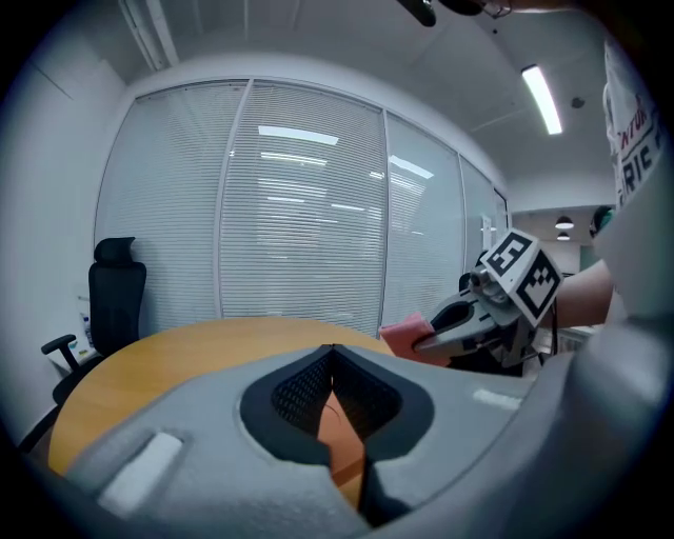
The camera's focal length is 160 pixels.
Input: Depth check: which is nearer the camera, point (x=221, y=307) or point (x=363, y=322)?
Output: point (x=221, y=307)
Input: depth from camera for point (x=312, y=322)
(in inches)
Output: 30.5
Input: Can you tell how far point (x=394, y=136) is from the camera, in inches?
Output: 44.4
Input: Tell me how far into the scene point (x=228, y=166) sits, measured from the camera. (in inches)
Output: 29.8
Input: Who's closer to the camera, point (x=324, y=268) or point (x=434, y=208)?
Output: point (x=324, y=268)
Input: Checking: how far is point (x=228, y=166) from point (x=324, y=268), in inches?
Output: 34.7
